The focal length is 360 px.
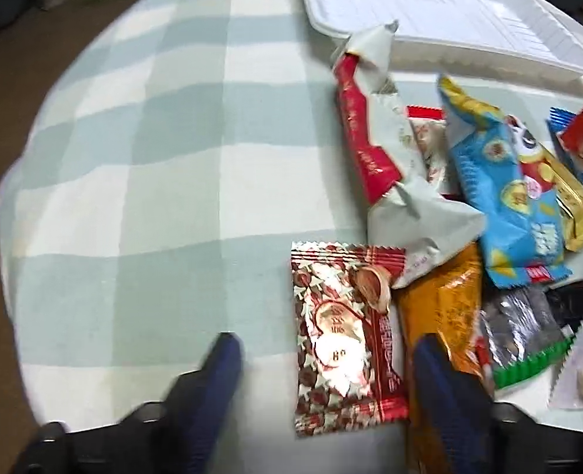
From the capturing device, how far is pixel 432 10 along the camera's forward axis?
11.53 inches

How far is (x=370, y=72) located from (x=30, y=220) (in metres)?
0.22

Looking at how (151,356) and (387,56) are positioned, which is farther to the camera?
(387,56)

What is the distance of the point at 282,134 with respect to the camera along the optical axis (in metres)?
0.20

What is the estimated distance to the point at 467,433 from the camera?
69 millimetres

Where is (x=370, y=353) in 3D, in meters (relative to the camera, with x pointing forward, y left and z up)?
(0.129, -0.029, -0.043)

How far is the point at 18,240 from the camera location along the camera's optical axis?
6.58 inches

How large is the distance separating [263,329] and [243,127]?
11.5 cm

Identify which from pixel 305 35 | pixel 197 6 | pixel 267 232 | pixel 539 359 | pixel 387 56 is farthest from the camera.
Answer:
pixel 197 6

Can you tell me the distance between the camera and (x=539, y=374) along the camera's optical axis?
0.397ft

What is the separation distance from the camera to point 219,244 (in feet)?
0.54

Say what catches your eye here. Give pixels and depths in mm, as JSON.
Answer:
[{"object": "orange packet", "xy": [444, 301], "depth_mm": 127}, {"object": "red star-printed packet", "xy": [347, 336], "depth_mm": 131}, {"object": "blue panda bag", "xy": [505, 200], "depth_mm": 133}, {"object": "checked tablecloth", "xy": [161, 136], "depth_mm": 200}, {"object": "long red-and-white wrapper", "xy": [373, 136], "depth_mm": 171}]

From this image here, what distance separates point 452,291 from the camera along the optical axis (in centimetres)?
13.0

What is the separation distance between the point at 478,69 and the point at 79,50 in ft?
4.78

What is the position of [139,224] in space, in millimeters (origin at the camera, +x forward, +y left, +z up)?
(172, 77, 6)

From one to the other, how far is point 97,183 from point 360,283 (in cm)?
15.3

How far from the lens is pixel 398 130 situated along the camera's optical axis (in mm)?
186

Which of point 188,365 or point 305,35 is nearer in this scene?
point 188,365
